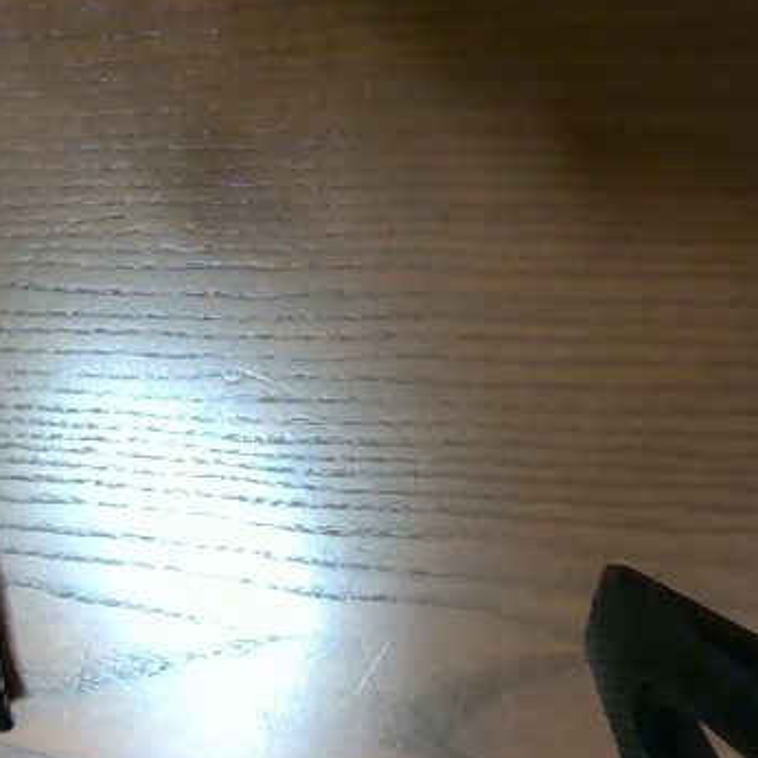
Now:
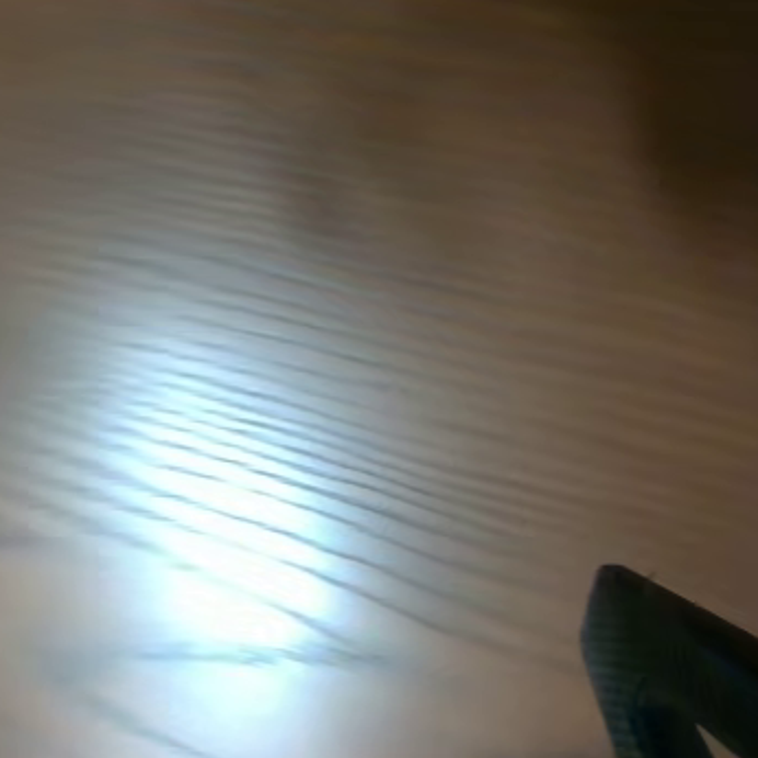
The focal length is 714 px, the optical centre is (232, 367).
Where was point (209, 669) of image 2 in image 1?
[116, 687]
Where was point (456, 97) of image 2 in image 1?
[197, 83]
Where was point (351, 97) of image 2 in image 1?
[99, 102]
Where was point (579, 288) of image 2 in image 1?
[358, 241]
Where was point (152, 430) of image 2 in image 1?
out of view
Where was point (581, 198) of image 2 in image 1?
[337, 156]
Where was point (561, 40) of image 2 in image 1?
[279, 11]
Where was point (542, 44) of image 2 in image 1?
[262, 18]
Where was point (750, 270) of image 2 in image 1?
[504, 193]
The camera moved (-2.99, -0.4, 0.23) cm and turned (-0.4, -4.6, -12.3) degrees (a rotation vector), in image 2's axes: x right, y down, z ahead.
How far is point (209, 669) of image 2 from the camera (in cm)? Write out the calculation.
In image 1: (116, 687)
Lens distortion: small
With the camera's turn undone = (116, 687) rotated by (0.4, 4.6, 12.3) degrees = (110, 651)
Disparity in x = 110 − 209 = -99 px
Pixels from centre = 110 − 232 = -122 px
Depth = (focal length × move right − pixels from centre × move ahead) ÷ disparity = (714 × (-2.99) − (-122) × 0.23) ÷ (-99) = (-2134.86 − (-28.06)) ÷ (-99) = -2106.8 ÷ (-99) = 21.3 cm
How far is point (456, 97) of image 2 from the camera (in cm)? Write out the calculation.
In image 1: (197, 83)
Lens distortion: small
With the camera's turn undone = (197, 83) rotated by (0.4, 4.6, 12.3) degrees = (316, 82)
Disparity in x = 316 − 456 = -140 px
Pixels from centre = 316 − 232 = 84 px
Depth = (focal length × move right − pixels from centre × move ahead) ÷ disparity = (714 × (-2.99) − 84 × 0.23) ÷ (-140) = (-2134.86 − 19.32) ÷ (-140) = -2154.18 ÷ (-140) = 15.4 cm
